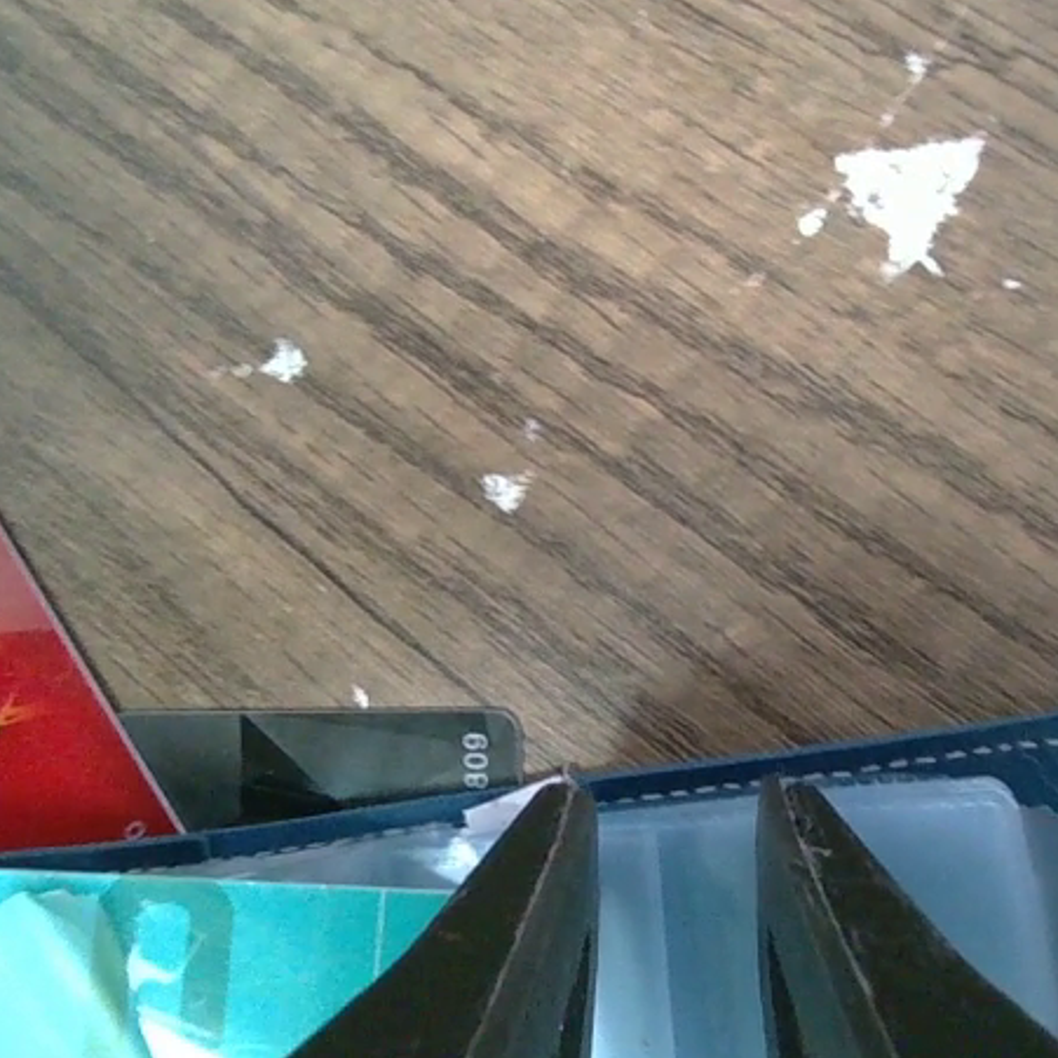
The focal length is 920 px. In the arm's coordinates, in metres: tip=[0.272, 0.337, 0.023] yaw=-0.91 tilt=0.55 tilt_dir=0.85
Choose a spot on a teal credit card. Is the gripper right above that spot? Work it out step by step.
Teal credit card: at (87, 972)
Spot straight below the gripper: (680, 826)
Offset right in the picture ≈ -0.058 m
Offset up in the picture ≈ -0.013 m
Picture right, in the arm's axes = (cos(yaw), sin(yaw)) = (cos(-0.91), sin(-0.91)) = (0.614, -0.790)
Picture up, in the arm's axes = (-sin(yaw), cos(yaw)) = (0.790, 0.614)
Move = offset right × picture right + offset up × picture up = -0.058 × (0.614, -0.790) + (-0.013) × (0.790, 0.614) = (-0.046, 0.038) m
New position = tip + move = (0.272, 0.337) + (-0.046, 0.038) = (0.226, 0.375) m
Length of the move = √((-0.046)² + 0.038²) = 0.060 m
Lined up (within 0.02 m)? 0.060 ≥ 0.02, so no
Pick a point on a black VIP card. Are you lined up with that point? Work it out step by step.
Black VIP card: at (228, 768)
Spot straight below the gripper: (680, 826)
Offset right in the picture ≈ -0.056 m
Offset up in the picture ≈ 0.004 m
Picture right, in the arm's axes = (cos(yaw), sin(yaw)) = (cos(-0.91), sin(-0.91)) = (0.614, -0.790)
Picture up, in the arm's axes = (-sin(yaw), cos(yaw)) = (0.790, 0.614)
Move = offset right × picture right + offset up × picture up = -0.056 × (0.614, -0.790) + 0.004 × (0.790, 0.614) = (-0.031, 0.047) m
New position = tip + move = (0.272, 0.337) + (-0.031, 0.047) = (0.241, 0.384) m
Length of the move = √((-0.031)² + 0.047²) = 0.056 m
Lined up (within 0.02 m)? 0.056 ≥ 0.02, so no
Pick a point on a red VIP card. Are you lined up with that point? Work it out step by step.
Red VIP card: at (24, 761)
Spot straight below the gripper: (680, 826)
Offset right in the picture ≈ -0.083 m
Offset up in the picture ≈ 0.005 m
Picture right, in the arm's axes = (cos(yaw), sin(yaw)) = (cos(-0.91), sin(-0.91)) = (0.614, -0.790)
Picture up, in the arm's axes = (-sin(yaw), cos(yaw)) = (0.790, 0.614)
Move = offset right × picture right + offset up × picture up = -0.083 × (0.614, -0.790) + 0.005 × (0.790, 0.614) = (-0.047, 0.069) m
New position = tip + move = (0.272, 0.337) + (-0.047, 0.069) = (0.225, 0.406) m
Length of the move = √((-0.047)² + 0.069²) = 0.083 m
Lined up (within 0.02 m)? 0.083 ≥ 0.02, so no
